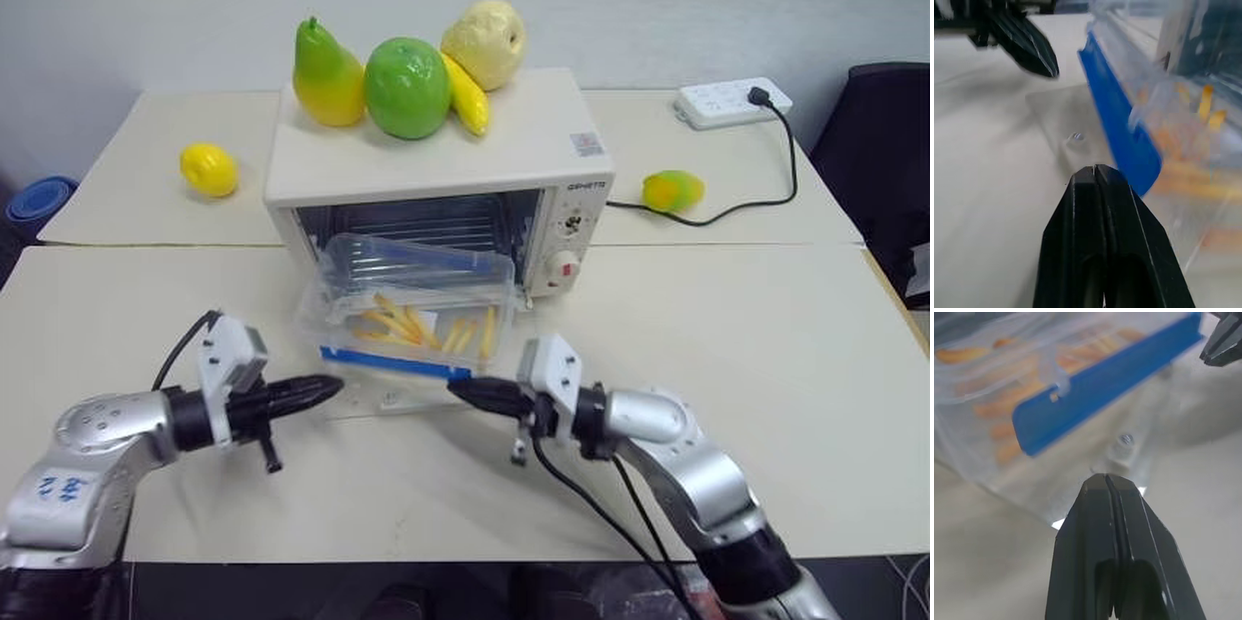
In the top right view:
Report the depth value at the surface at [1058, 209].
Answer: about 7.2 cm
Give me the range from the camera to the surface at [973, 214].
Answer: about 15.9 cm
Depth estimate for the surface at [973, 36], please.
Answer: about 19.0 cm
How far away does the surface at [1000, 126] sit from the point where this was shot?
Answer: about 22.8 cm
